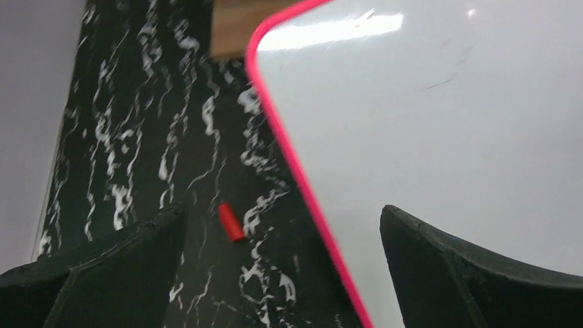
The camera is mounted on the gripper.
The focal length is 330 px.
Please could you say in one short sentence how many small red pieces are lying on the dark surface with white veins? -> There is one small red piece on it.
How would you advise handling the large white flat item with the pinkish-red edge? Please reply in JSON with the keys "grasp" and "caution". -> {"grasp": "Hold it by the coloured edge with a gentle, steady grip.", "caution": "Keep it level and avoid scraping its glossy white surface."}
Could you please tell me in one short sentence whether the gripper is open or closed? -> The gripper is open.
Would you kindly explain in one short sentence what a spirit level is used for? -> A spirit level is used to check whether a surface is horizontal or vertical.
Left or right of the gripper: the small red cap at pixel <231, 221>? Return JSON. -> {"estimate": "left"}
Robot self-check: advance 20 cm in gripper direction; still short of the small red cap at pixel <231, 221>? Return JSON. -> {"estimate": false}
